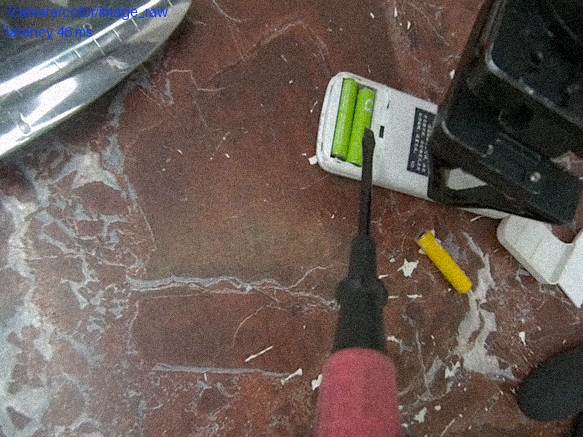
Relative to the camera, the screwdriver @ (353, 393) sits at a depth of 8.4 cm.
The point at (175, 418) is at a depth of 19.8 cm.
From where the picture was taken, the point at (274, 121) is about 22.7 cm away.
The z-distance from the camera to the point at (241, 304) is 21.1 cm.
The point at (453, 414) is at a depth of 22.3 cm.
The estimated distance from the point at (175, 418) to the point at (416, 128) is 19.3 cm.
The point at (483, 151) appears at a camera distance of 13.6 cm.
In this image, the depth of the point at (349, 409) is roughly 8.2 cm.
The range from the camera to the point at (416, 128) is 22.2 cm.
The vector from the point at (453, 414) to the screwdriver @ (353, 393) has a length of 18.1 cm.
